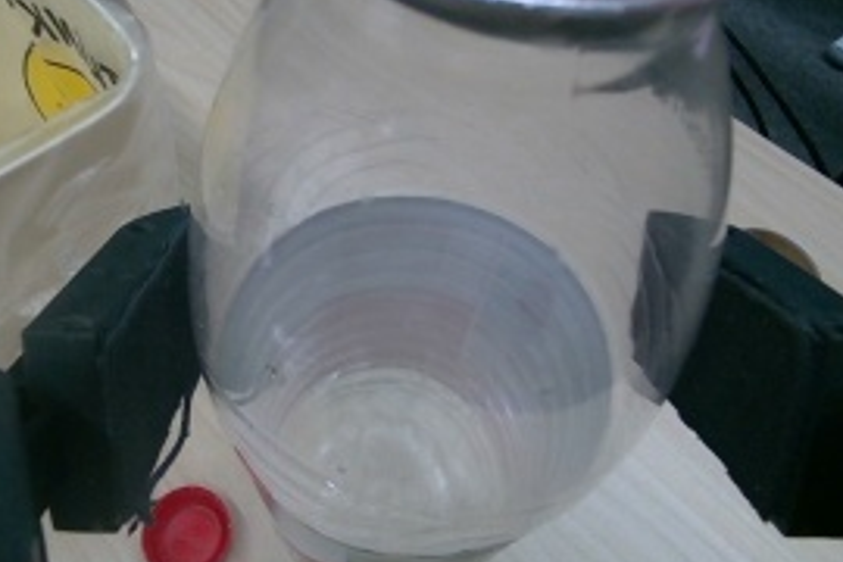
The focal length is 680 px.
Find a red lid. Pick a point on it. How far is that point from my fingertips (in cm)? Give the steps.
Where the fingertips would meet: at (414, 242), depth ~ 11.2 cm
Red lid: at (188, 532), depth ~ 25.7 cm
Ahead = object depth - fingertip depth = 25.7 - 11.2 = 14.5 cm
Right of the fingertips ~ -7.4 cm
Down from the fingertips ~ 11.9 cm
Straight-line distance = sqrt(ahead**2 + right**2 + down**2) = sqrt(14.5**2 + (-7.4)**2 + 11.9**2) = 20.2 cm
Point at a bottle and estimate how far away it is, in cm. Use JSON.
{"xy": [466, 173], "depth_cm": 6.0}
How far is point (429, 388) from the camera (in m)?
0.069
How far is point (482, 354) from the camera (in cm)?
6.7
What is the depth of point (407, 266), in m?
0.064
